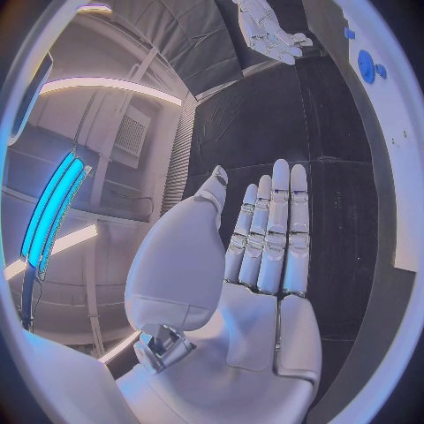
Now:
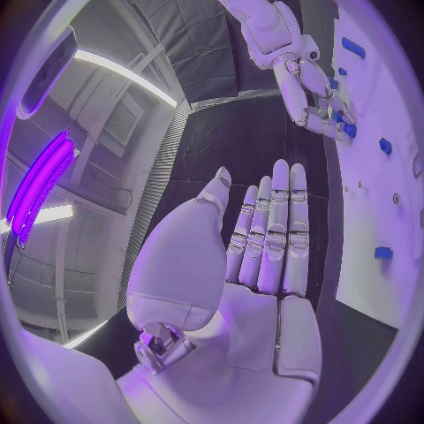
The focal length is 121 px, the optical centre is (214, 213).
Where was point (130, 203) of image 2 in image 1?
[152, 210]
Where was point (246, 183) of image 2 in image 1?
[267, 161]
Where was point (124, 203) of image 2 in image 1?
[146, 211]
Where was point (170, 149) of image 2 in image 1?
[183, 147]
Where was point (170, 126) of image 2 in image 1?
[179, 125]
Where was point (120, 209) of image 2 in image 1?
[143, 218]
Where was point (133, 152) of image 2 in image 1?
[147, 160]
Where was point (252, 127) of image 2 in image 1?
[265, 101]
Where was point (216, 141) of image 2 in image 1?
[230, 126]
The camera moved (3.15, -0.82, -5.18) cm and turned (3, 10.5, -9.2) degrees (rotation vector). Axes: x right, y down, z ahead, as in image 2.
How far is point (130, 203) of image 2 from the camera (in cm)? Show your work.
Same point in image 1: (152, 210)
Lens distortion: too large to triangulate
Estimated depth ≈ 150.8 cm
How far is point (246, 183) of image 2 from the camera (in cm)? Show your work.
Same point in image 1: (267, 161)
Lens distortion: too large to triangulate
Estimated depth ≈ 78.8 cm
